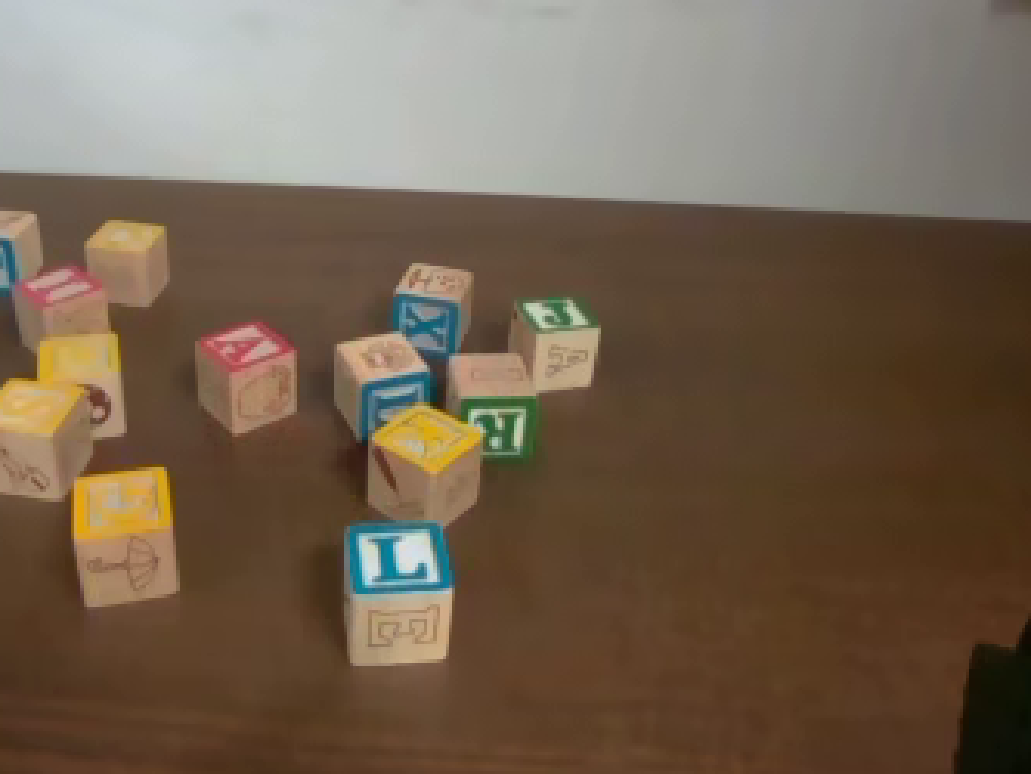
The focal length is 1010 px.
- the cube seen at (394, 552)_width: 32 millimetres.
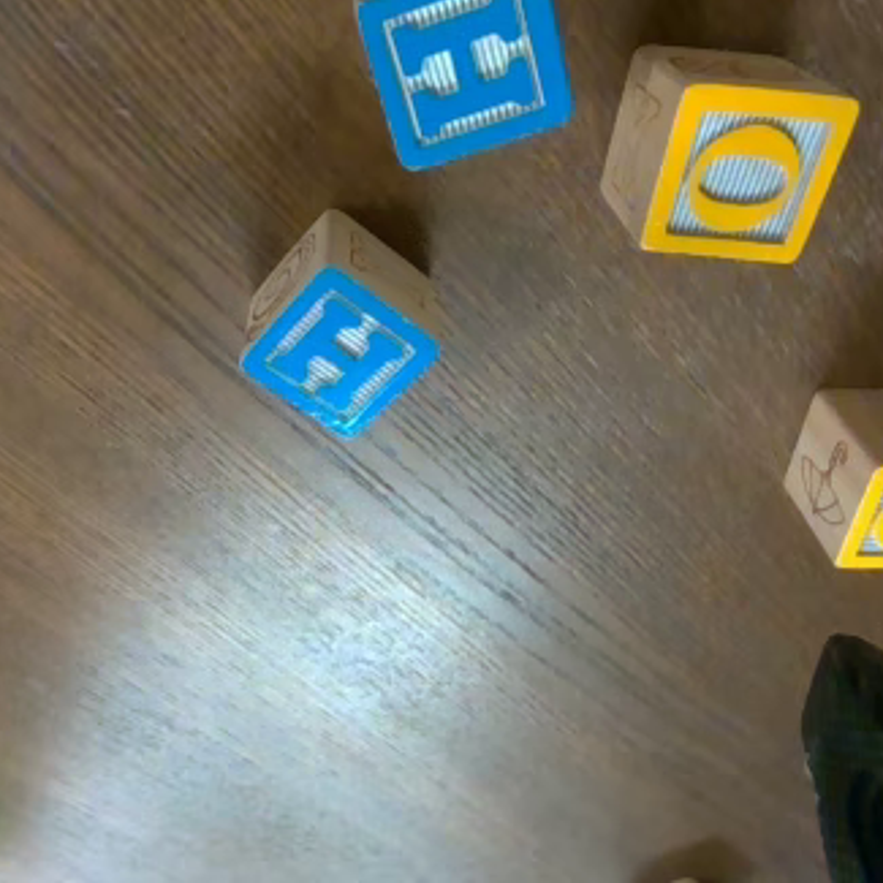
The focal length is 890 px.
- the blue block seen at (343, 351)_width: 29 millimetres.
